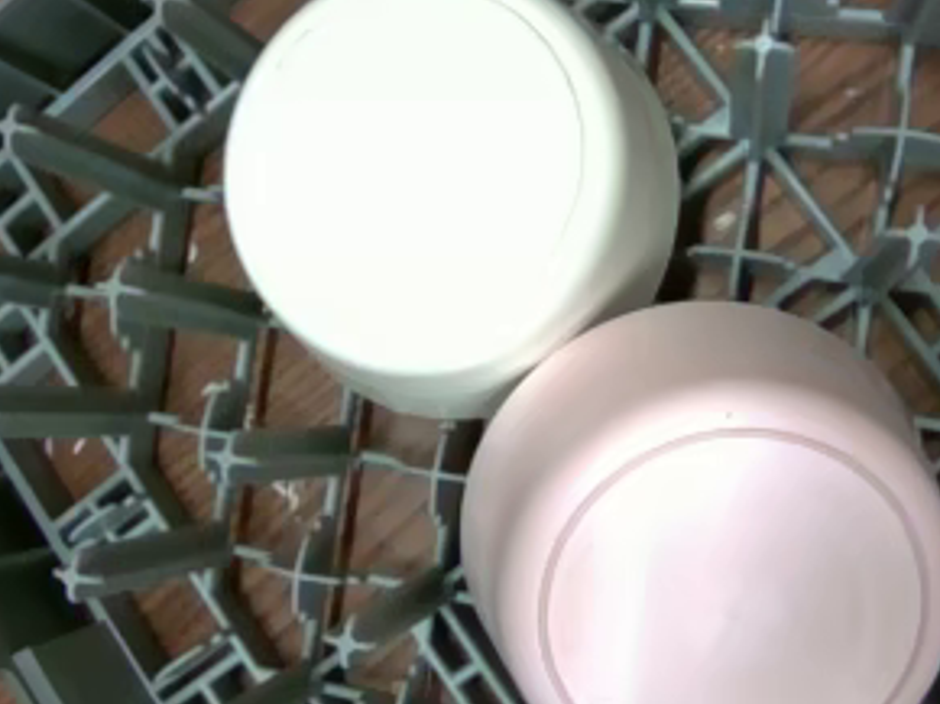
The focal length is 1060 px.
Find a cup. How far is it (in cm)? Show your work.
Pixel: (708, 549)
Edges: (502, 657), (920, 448)
Size in pixels = sqrt((920 - 502)**2 + (657 - 448)**2) = 467 px
True size ~ 9.9 cm
Depth = focal length * true size / size in pixels = 1060 * 9.9 / 467 = 22.5 cm
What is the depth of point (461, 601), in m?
0.327
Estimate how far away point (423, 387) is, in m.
0.258
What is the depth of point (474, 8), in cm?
23.7
